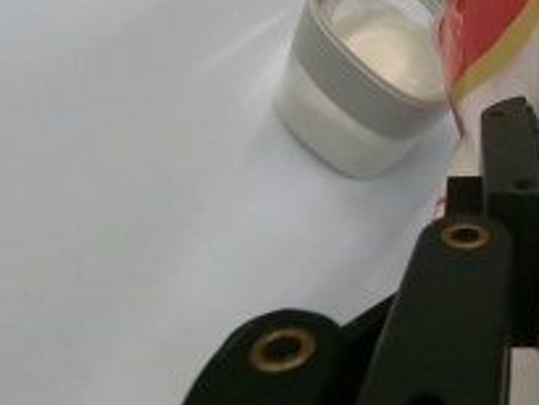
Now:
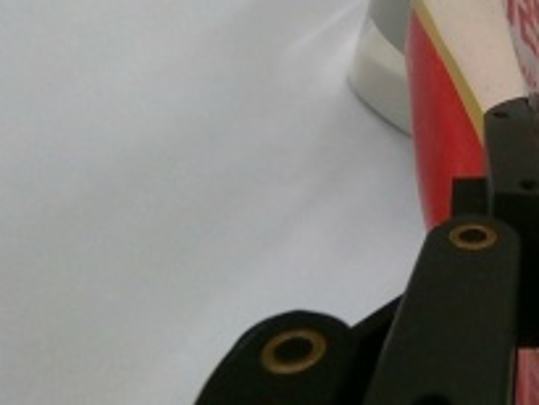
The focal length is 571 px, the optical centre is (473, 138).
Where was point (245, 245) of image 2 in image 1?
[139, 310]
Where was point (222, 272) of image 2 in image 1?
[108, 343]
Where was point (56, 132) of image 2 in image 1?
out of view
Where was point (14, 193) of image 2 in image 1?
out of view
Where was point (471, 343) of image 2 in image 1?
on the gripper
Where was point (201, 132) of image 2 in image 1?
[91, 170]
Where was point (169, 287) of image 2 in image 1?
[41, 366]
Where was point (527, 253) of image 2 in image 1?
on the gripper
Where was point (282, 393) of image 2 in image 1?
on the gripper
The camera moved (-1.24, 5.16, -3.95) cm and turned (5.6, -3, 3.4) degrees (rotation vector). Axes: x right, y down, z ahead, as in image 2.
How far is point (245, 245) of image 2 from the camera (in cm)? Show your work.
Same point in image 1: (139, 310)
Lens distortion: small
Without the rotation = (139, 310) rotated by (-5.6, 3, -3.4) degrees = (179, 386)
Disparity in y = 386 - 245 = 141 px
Pixels from centre = 386 - 138 = 248 px
Depth = (focal length · move down - pixels from centre · move ahead) / disparity = (571 · 5.16 - 248 · (-3.95)) / 141 = (2946.36 - (-979.6)) / 141 = 3925.96 / 141 = 27.8 cm
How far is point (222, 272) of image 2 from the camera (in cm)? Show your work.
Same point in image 1: (108, 343)
Lens distortion: small
Without the rotation = (108, 343) rotated by (-5.6, 3, -3.4) degrees = (149, 422)
Disparity in y = 422 - 272 = 150 px
Pixels from centre = 422 - 138 = 284 px
Depth = (focal length · move down - pixels from centre · move ahead) / disparity = (571 · 5.16 - 284 · (-3.95)) / 150 = (2946.36 - (-1121.8)) / 150 = 4068.16 / 150 = 27.1 cm
